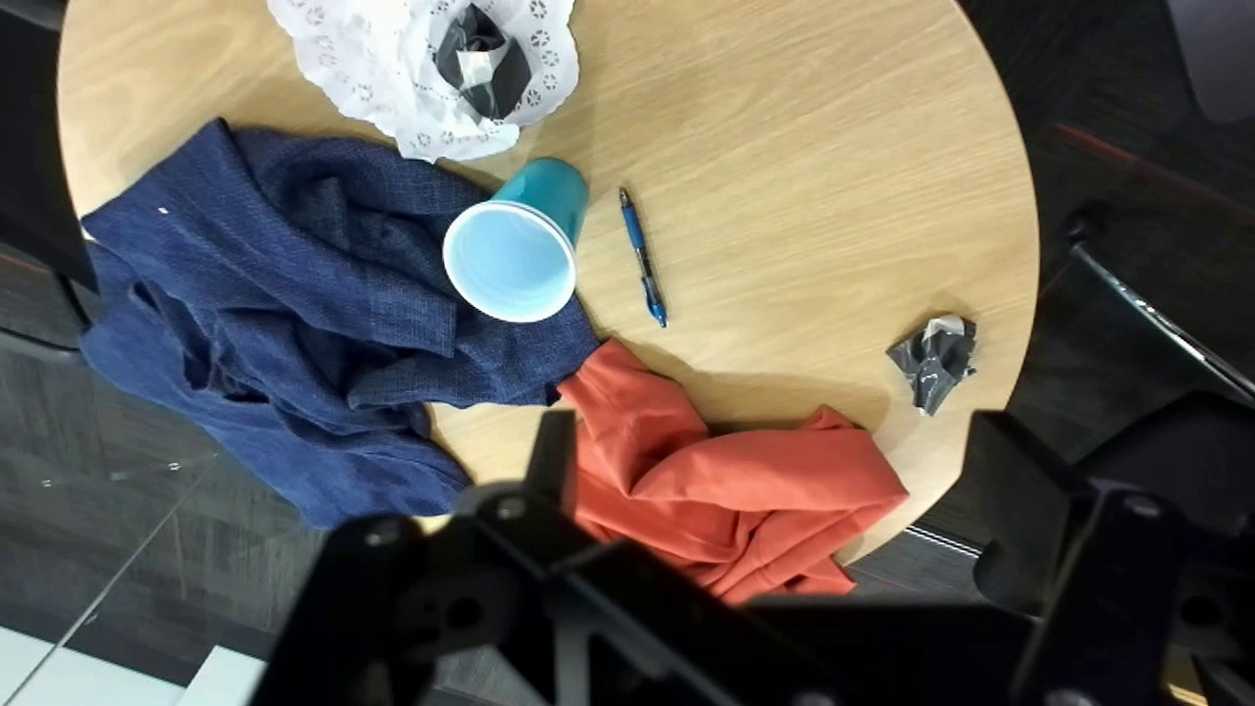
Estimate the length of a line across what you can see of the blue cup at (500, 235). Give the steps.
True size: about 8.9 cm
Opposite edges: (449, 227), (575, 247)
Size in pixels = sqrt((575 - 449)^2 + (247 - 227)^2) = 128 px
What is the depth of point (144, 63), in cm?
59.8
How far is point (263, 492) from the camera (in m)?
2.394
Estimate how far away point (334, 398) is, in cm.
71.8
